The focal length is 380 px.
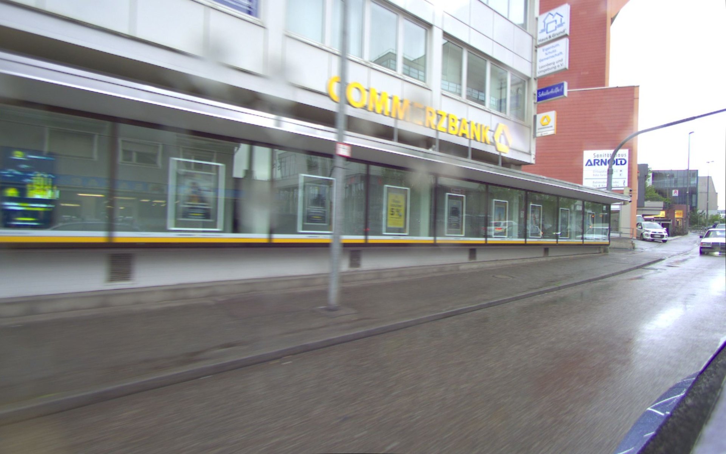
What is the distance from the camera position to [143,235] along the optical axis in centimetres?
616

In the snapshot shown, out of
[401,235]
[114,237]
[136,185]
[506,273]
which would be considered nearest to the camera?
[114,237]

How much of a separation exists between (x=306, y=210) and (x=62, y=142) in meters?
4.52

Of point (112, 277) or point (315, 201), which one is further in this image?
point (315, 201)

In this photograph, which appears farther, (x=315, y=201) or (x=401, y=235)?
(x=401, y=235)

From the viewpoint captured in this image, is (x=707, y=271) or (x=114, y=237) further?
(x=707, y=271)

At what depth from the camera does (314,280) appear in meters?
8.11

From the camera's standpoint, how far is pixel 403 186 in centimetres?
1022

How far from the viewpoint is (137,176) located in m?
7.16

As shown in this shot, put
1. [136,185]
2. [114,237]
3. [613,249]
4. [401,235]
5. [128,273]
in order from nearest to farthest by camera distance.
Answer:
[114,237] → [128,273] → [136,185] → [401,235] → [613,249]

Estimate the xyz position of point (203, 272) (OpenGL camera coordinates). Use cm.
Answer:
(-296, -93, -718)

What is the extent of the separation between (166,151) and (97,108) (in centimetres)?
181

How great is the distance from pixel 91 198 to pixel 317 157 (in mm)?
4370

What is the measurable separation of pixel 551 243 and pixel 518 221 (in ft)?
6.28

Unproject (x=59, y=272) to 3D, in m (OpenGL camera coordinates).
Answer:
(-4.64, -0.75, -5.84)

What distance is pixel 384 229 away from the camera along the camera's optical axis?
9812 millimetres

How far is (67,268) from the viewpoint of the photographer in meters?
5.90

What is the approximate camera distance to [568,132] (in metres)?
29.9

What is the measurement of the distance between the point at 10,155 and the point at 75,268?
5.86ft

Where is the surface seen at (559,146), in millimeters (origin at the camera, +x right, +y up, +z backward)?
(16136, 5857, -30105)

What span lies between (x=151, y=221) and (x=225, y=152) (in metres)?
2.09

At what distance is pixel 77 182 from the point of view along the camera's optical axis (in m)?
6.64

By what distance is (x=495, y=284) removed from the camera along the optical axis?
8.83 meters
